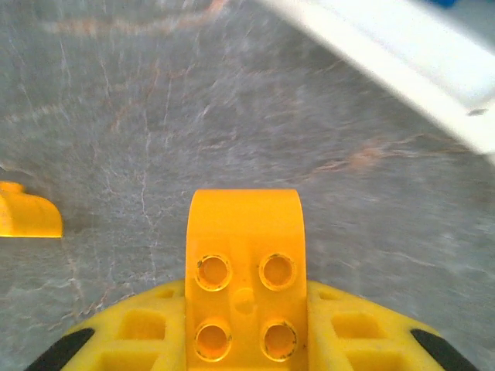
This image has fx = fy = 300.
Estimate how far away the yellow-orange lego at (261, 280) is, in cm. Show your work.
Physical span ≈ 3.0 cm
Endpoints: (185, 280), (305, 280)
Apparent span = 305 − 185 = 120 px
Depth = focal length × physical span / apparent span = 300 × 3.0 / 120 = 7.5 cm
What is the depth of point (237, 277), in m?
0.07
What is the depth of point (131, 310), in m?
0.07
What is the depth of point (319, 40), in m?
0.16
